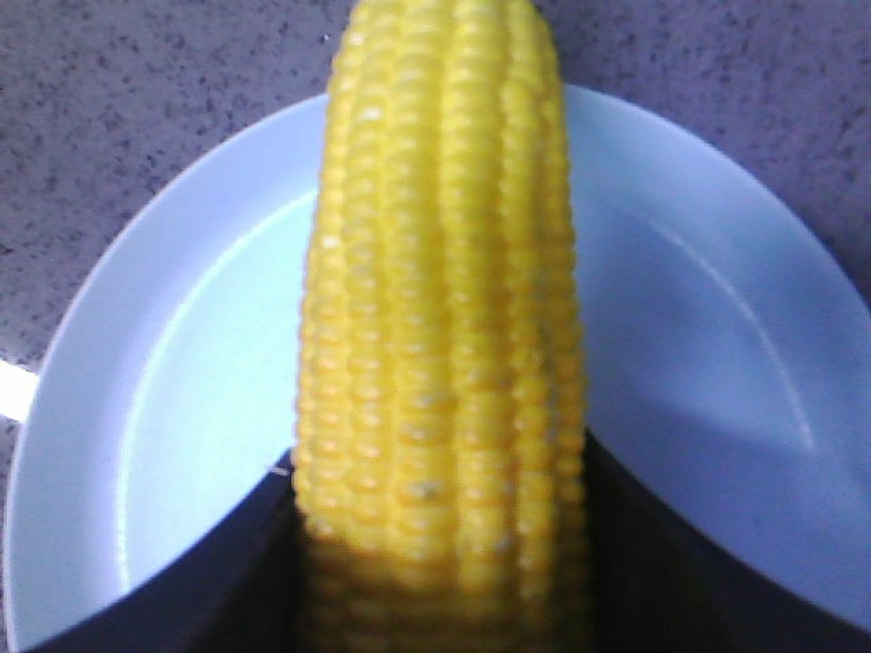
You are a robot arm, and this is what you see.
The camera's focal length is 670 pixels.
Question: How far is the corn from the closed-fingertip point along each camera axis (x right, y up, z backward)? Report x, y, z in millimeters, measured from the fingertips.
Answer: [-2, 20, 28]

